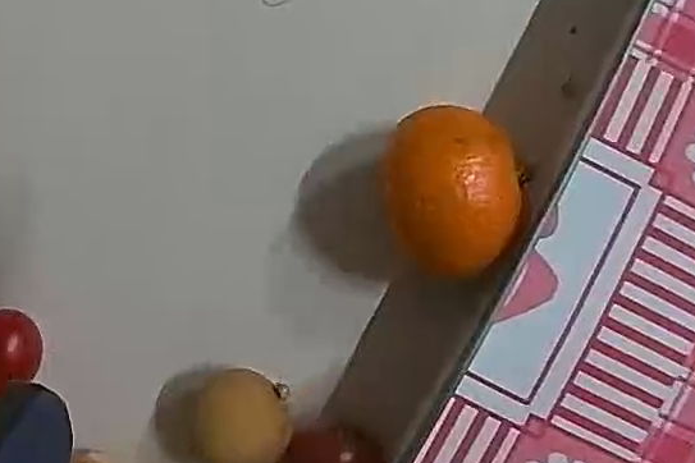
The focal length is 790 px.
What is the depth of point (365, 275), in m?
0.198
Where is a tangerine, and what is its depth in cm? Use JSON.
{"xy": [449, 166], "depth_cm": 16.5}
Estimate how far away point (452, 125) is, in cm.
16.9
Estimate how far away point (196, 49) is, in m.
0.207
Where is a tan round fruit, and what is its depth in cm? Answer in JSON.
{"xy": [242, 421], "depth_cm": 17.4}
